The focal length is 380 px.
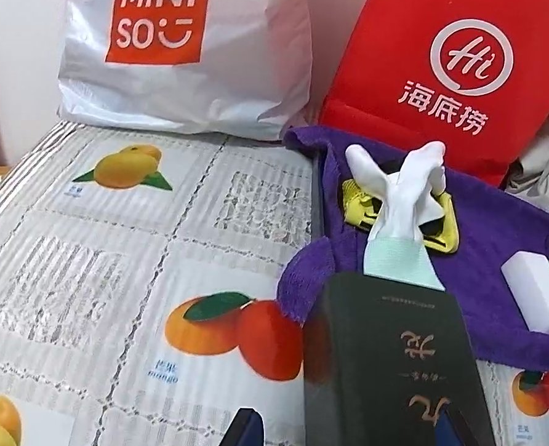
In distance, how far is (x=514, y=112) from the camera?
33.8cm

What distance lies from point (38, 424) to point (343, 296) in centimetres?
17.0

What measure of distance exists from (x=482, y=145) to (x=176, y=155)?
314mm

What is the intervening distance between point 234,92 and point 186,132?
6.1 centimetres

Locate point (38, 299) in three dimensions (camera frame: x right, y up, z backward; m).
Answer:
(-0.149, -0.035, -0.200)

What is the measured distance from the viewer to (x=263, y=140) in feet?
1.222

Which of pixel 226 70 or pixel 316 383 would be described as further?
pixel 226 70

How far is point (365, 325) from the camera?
0.160 m

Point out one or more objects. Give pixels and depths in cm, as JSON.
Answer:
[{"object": "white MINISO bag", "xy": [183, 17], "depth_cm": 25.5}, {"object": "white sponge block", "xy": [538, 293], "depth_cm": 26.5}, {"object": "red paper bag", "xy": [460, 47], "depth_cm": 31.3}, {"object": "mint cuff", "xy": [401, 262], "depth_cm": 25.5}, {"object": "dark box", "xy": [386, 386], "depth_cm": 13.8}, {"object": "table", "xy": [79, 274], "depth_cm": 22.0}]

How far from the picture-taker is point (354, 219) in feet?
0.956

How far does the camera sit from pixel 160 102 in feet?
1.035

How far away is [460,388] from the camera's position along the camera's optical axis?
0.143m

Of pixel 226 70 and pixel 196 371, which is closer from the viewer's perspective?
pixel 196 371

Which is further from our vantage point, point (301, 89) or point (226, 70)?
point (301, 89)

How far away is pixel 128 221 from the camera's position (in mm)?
261

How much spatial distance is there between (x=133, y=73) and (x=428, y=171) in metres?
0.249

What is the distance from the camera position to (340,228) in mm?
286

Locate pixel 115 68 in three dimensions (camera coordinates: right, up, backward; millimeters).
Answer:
(-139, 139, -288)
